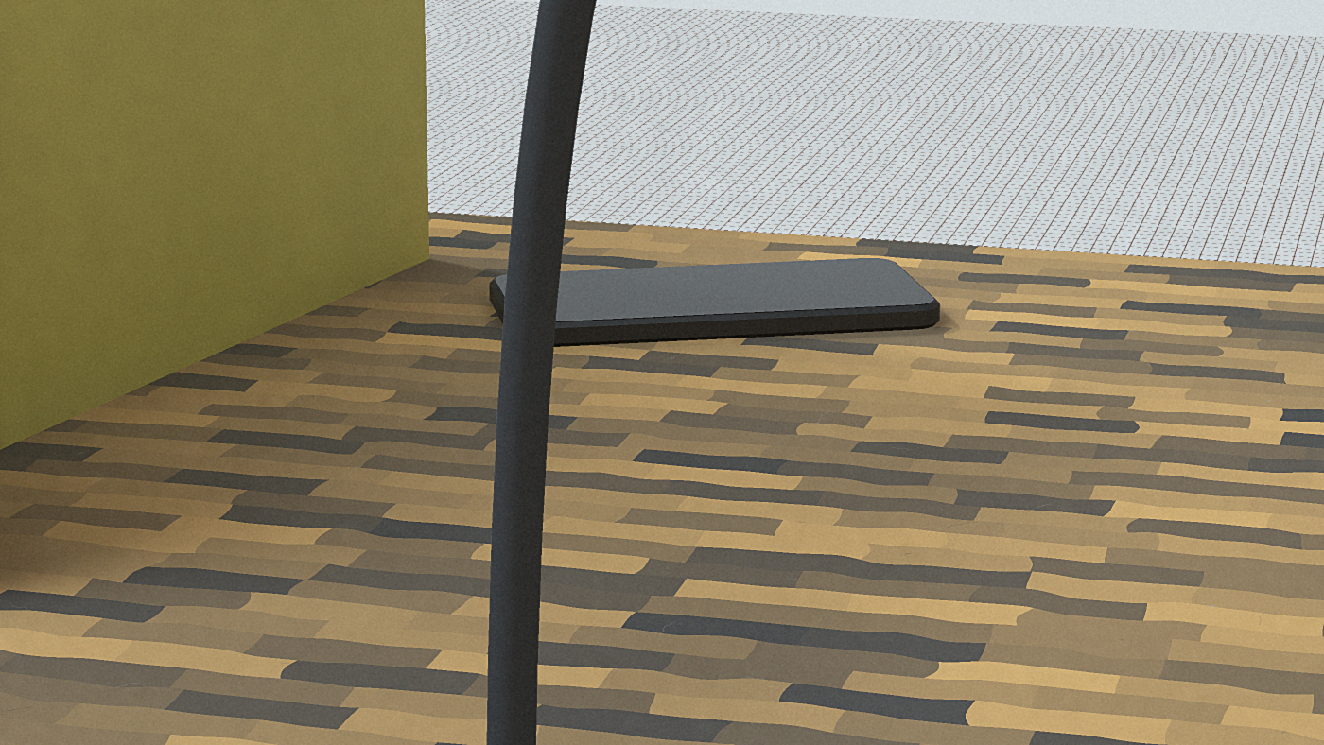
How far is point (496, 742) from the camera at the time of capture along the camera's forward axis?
0.530 meters

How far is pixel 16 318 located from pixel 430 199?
3.201 m

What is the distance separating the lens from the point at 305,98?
1.023 metres

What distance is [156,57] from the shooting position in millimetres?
942

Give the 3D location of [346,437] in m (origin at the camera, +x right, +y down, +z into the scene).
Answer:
(-0.090, 0.019, 0.905)

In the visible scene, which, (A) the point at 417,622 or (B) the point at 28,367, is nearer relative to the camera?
(A) the point at 417,622

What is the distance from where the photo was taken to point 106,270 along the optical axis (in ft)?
3.054

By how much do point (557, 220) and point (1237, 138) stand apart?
4.071m

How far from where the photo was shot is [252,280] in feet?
3.301

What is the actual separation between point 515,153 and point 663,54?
2.641 feet

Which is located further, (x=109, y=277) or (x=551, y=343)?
(x=109, y=277)

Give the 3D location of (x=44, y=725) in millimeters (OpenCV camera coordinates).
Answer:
(-136, 78, 696)

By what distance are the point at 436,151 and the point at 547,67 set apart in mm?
3908

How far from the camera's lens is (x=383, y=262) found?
42.59 inches

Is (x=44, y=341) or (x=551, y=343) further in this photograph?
(x=44, y=341)

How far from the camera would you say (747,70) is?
4972mm

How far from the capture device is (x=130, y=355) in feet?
3.108
